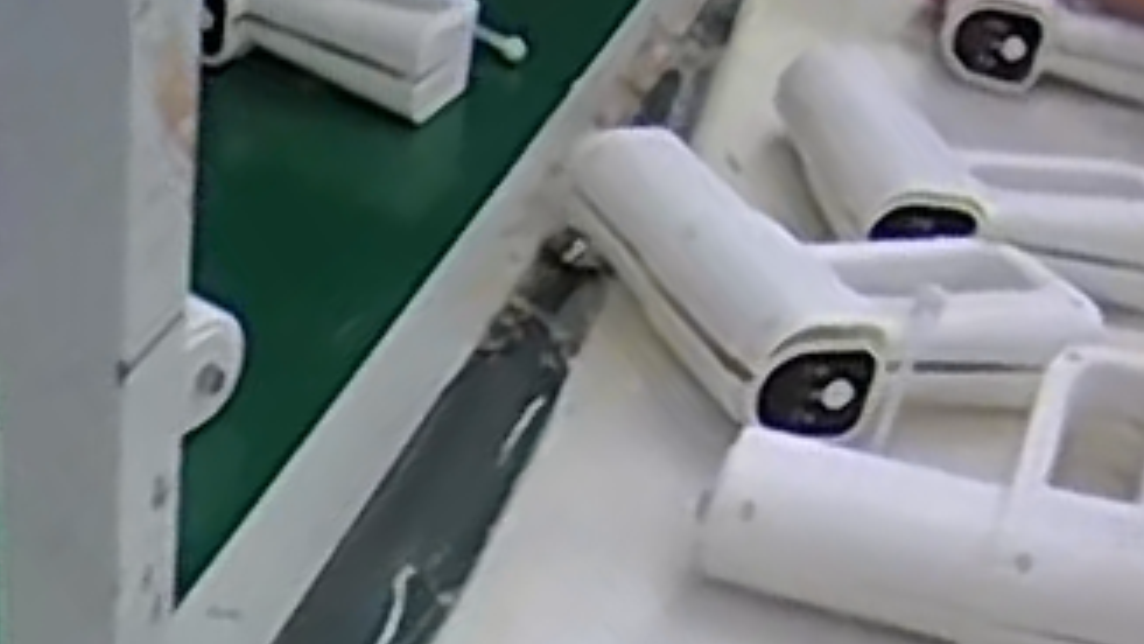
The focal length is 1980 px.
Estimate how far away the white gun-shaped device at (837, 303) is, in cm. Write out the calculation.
Edges: (569, 157), (1101, 337)
Real size ≈ 26.7 cm
Apparent size = √((1101 - 569)² + (337 - 157)²) = 562 px
Distance = focal length · real size / apparent size = 1980 · 26.7 / 562 = 94.1 cm
